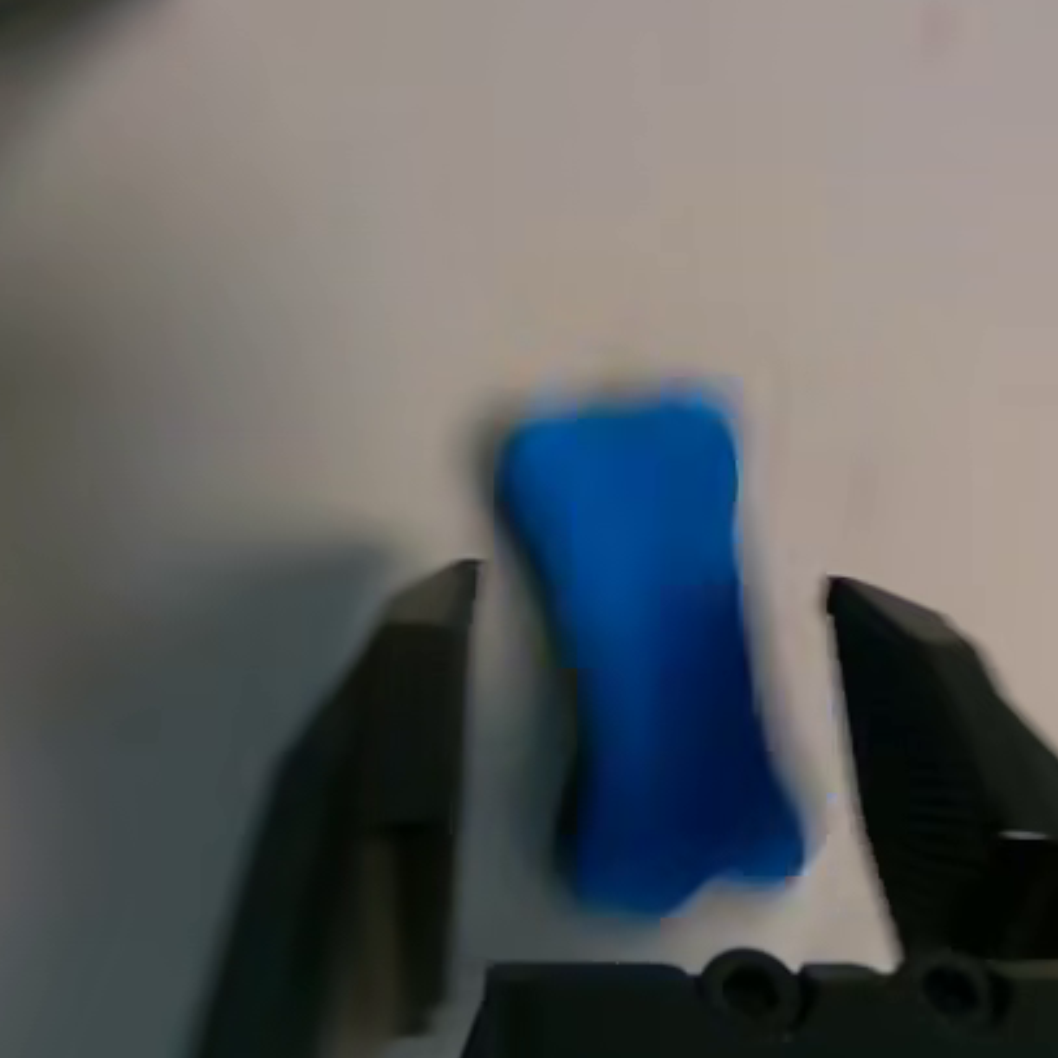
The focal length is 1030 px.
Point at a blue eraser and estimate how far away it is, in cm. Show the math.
Location: (645, 651)
Opposite edges: (604, 402), (688, 897)
Size in the image = √((688 - 604)² + (897 - 402)²) = 502 px
Physical size ≈ 7.9 cm
Depth = focal length · physical size / size in the image = 1030 · 7.9 / 502 = 16.2 cm
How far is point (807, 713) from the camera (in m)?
0.173
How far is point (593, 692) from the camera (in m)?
0.159
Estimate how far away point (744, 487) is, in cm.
17.2
